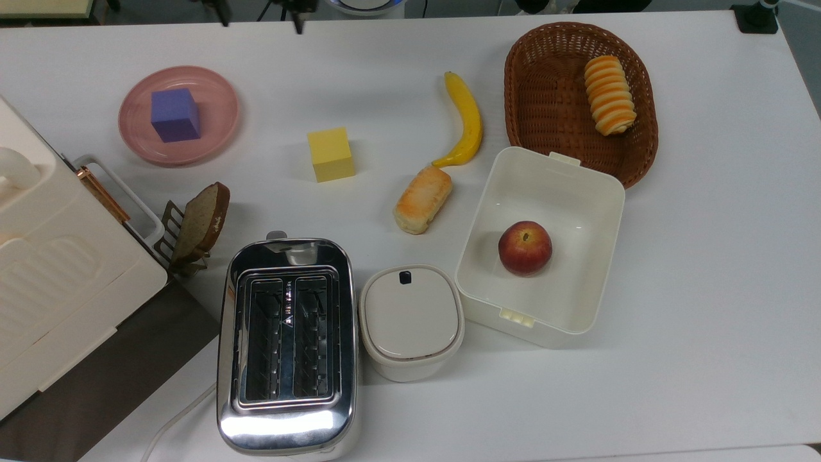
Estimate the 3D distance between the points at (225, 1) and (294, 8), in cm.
9.7
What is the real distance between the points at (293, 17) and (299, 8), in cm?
1.7
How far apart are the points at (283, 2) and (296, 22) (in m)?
0.038
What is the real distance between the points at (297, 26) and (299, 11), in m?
0.030
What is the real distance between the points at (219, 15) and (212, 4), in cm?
1.9
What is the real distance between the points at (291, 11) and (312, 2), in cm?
3.2
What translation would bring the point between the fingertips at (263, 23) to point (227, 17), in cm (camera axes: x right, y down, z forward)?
-4.2, -0.5, -0.7
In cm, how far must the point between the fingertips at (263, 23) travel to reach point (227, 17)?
4.3
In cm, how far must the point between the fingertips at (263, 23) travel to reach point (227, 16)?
4.3
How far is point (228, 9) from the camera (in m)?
0.697
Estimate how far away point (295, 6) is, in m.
0.648
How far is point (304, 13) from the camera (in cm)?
67.5
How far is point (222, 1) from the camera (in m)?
0.675
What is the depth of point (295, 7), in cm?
64.8
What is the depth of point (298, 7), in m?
0.651
